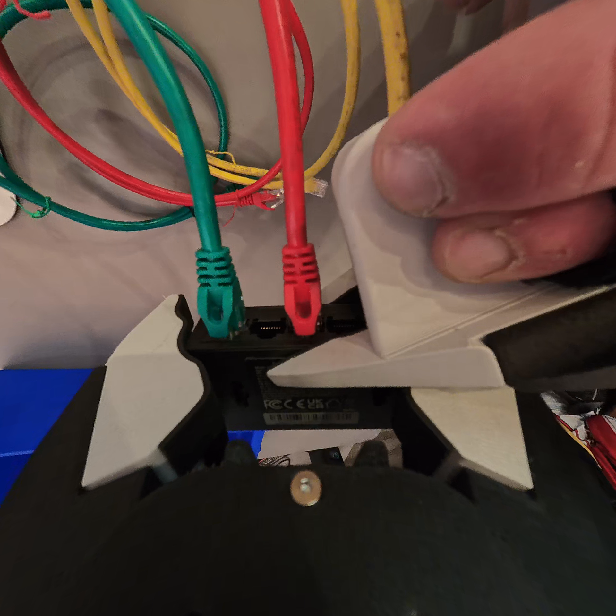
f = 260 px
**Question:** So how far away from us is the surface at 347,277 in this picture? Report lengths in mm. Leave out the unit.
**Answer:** 107

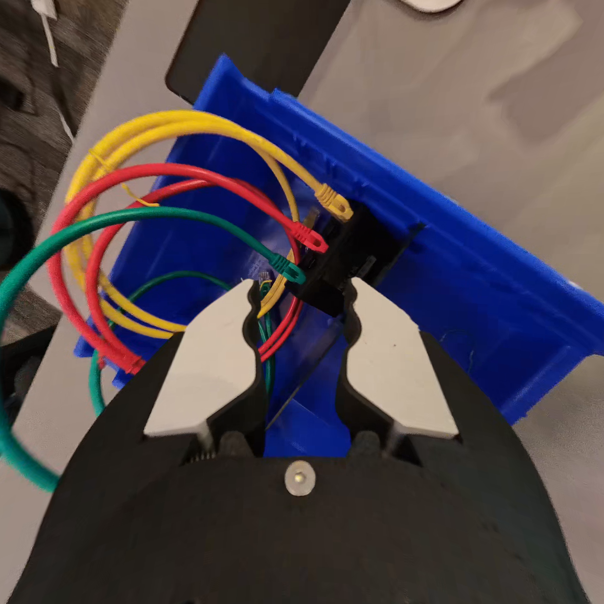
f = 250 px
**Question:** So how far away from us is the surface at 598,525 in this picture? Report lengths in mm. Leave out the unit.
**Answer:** 241

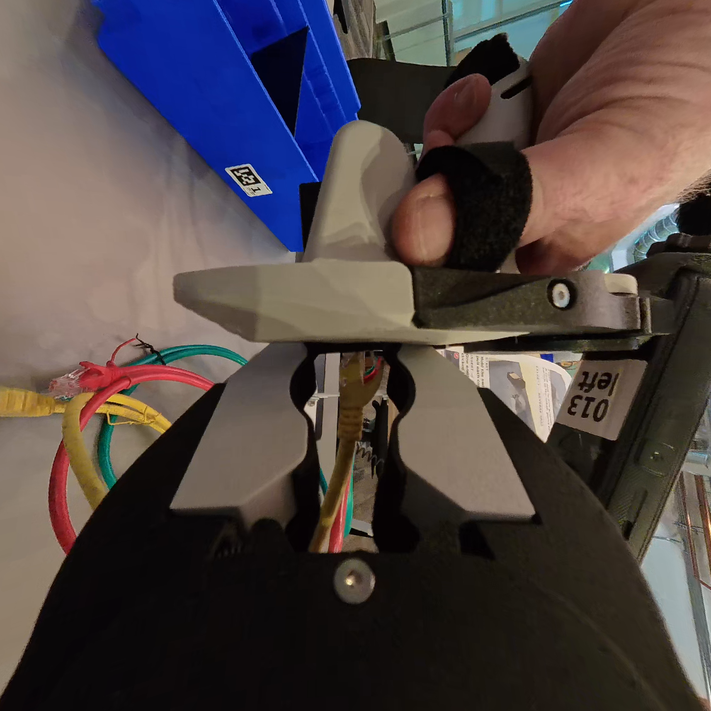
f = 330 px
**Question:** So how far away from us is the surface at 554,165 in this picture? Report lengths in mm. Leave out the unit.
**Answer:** 83

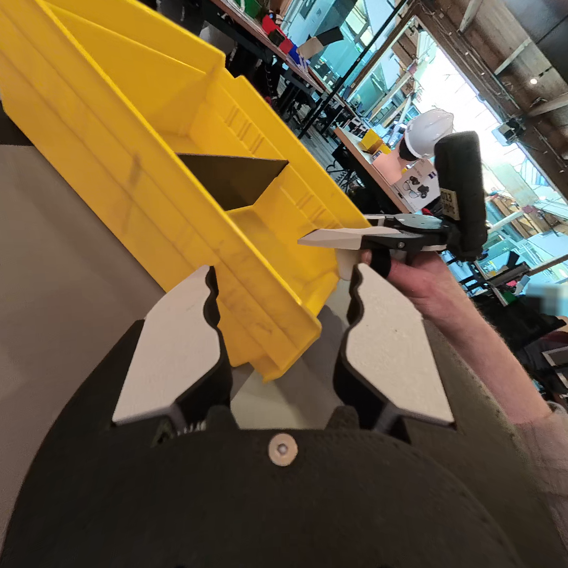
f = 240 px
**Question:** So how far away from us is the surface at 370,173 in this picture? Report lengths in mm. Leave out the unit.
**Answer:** 1284

